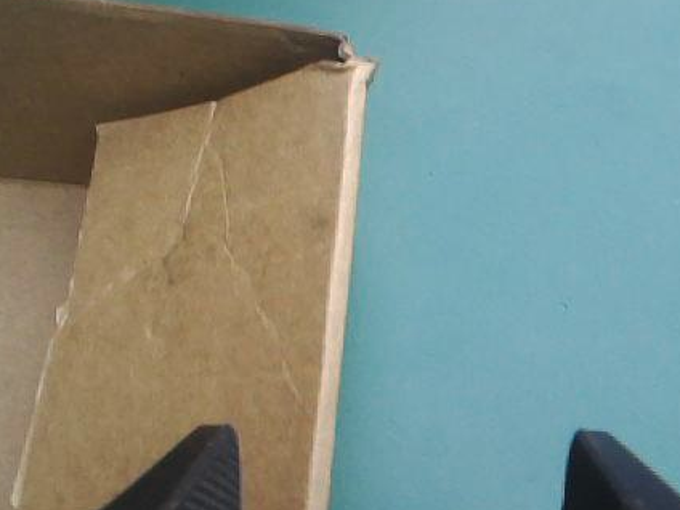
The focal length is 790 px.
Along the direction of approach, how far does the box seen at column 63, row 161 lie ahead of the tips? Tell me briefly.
Looks like 16.5 centimetres.
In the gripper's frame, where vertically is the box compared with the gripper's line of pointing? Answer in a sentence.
You need 1.4 centimetres up.
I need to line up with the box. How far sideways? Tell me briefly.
Something like 11.5 centimetres left.
